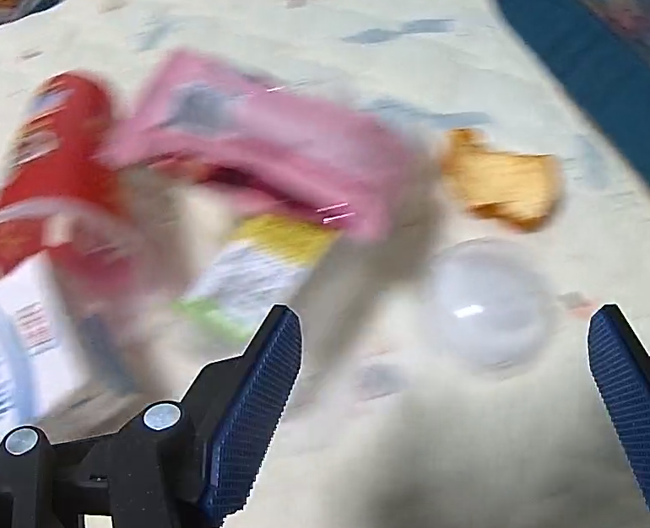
From the cream quilt near x=316, y=13, how far is the point at x=600, y=202? In centimetres, please. No need to be exact. Just the number.
Answer: 28
Estimate the depth separation of the point at x=522, y=27 relative to the cream quilt near x=316, y=13. In centimetres, please. No need to be exact. Just the number.
Answer: 48
Next: depth of the point at x=600, y=202 minus depth of the point at x=337, y=391. In centimetres, please. No need to be exact. Just the number.
Answer: 4
How far off is the point at x=328, y=45 from whoever took this picture? In centimetres, please. No need to be exact. Just the number.
Answer: 38
